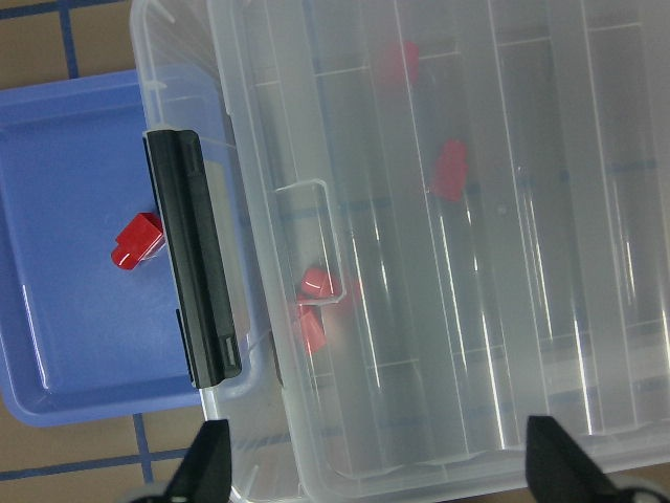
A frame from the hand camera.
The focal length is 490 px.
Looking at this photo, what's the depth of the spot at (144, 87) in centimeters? About 32.1 centimetres
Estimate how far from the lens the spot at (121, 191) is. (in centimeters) About 49.4 centimetres
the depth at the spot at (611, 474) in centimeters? About 32.9 centimetres
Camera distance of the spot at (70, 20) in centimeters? About 48.0 centimetres
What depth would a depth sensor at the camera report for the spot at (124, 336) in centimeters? About 50.8 centimetres
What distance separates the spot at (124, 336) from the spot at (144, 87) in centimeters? About 28.8 centimetres
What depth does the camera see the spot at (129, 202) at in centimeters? About 49.6 centimetres
